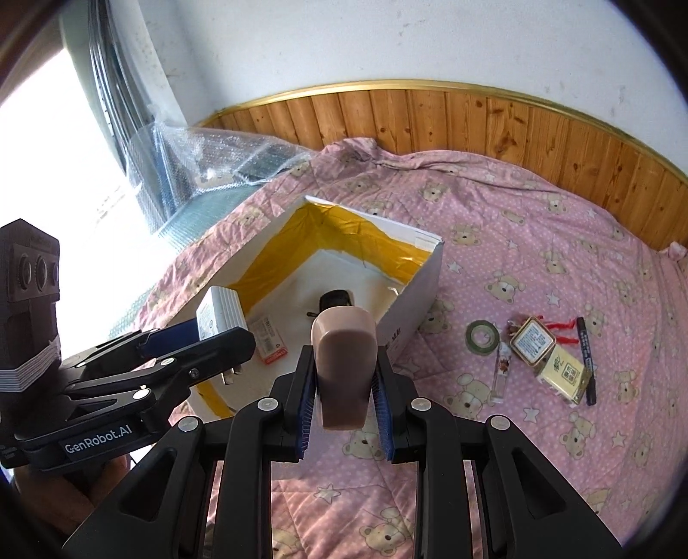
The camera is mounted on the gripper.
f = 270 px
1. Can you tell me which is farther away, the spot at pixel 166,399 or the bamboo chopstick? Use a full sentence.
I can't tell, because I don't see any bamboo chopstick.
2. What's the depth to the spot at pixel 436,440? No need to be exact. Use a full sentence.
From the lens, the spot at pixel 436,440 is about 61 mm away.
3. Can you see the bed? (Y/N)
Y
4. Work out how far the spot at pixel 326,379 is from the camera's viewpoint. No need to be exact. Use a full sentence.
The picture puts the spot at pixel 326,379 at a depth of 100 mm.
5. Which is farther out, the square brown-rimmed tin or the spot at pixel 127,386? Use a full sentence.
Of the two, the square brown-rimmed tin and the spot at pixel 127,386, the farther is the square brown-rimmed tin.
